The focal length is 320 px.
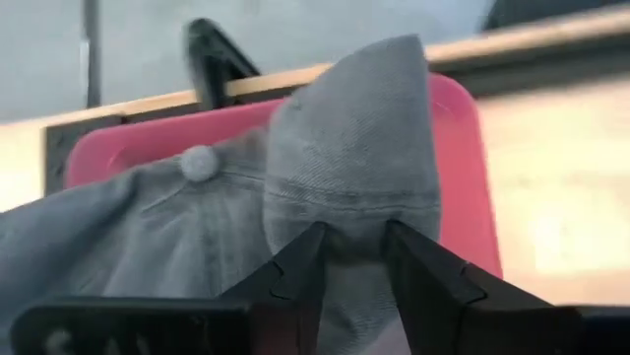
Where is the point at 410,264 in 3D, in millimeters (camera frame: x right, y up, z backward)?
(24, -21, -81)

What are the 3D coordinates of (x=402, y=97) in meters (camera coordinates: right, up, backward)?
(0.025, 0.025, -0.094)

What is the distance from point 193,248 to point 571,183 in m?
0.191

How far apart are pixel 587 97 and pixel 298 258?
189 mm

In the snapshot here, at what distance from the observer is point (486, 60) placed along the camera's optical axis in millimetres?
168

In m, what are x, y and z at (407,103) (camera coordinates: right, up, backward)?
(0.026, 0.023, -0.094)

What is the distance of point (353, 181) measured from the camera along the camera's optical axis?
9.4cm

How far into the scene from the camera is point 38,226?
0.409 feet

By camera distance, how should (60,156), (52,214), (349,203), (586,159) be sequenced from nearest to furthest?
(349,203), (52,214), (586,159), (60,156)

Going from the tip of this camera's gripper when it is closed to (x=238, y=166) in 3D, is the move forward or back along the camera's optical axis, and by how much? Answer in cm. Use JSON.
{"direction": "forward", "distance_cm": 3.2}

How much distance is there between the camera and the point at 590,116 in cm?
16.9

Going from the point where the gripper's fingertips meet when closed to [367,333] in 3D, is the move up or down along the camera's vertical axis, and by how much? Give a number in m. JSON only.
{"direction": "down", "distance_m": 0.030}

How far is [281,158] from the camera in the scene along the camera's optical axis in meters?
0.104

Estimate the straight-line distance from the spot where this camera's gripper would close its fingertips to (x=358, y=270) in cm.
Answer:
1.3

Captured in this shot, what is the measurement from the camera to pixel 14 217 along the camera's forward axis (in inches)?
4.97

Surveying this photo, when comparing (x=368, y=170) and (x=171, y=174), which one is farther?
(x=171, y=174)

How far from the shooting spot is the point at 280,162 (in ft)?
0.338

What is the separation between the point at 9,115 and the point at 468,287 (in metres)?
1.361

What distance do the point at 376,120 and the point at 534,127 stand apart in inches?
5.11

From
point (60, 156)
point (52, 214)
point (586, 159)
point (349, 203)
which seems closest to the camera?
point (349, 203)

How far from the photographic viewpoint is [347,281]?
101 millimetres

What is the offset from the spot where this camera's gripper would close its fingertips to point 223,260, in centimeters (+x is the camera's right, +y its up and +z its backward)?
(-4.8, -1.3, -1.7)

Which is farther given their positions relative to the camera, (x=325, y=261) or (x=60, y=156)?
(x=60, y=156)

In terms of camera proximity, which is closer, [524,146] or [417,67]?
[417,67]

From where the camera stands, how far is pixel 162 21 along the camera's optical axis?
36.05 inches

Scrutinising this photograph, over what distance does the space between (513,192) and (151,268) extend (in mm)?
182

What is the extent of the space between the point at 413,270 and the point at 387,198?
0.023 meters
